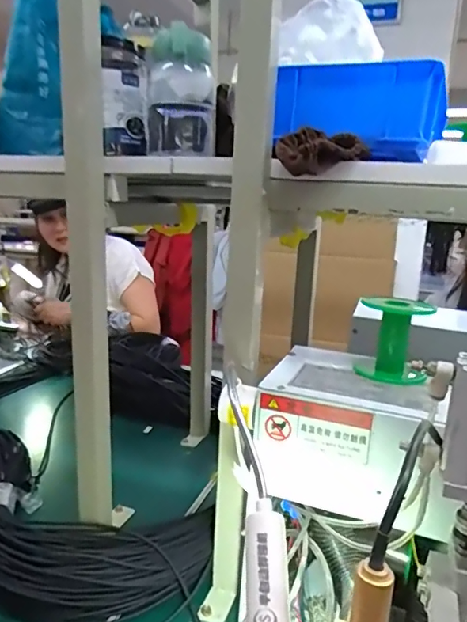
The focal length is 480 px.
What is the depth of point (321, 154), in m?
0.429
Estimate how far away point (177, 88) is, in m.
0.485
